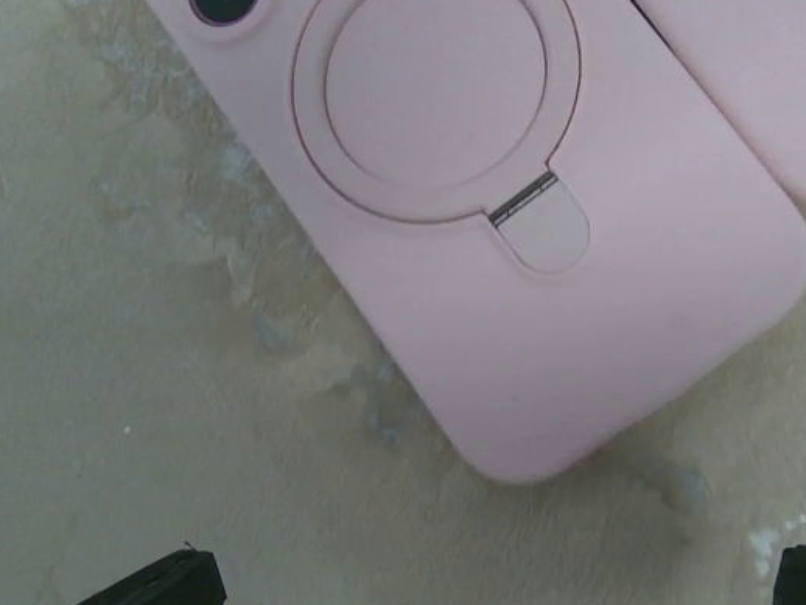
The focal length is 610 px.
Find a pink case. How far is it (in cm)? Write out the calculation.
Pixel: (518, 224)
Edges: (322, 256), (650, 28)
Size in the image = √((650 − 322)² + (256 − 28)²) = 399 px
Real size ≈ 7.5 cm
Distance = focal length × real size ÷ size in the image = 610 × 7.5 ÷ 399 = 11.5 cm
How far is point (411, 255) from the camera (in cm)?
11.8
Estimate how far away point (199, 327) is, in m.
0.135
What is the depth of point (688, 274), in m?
0.111
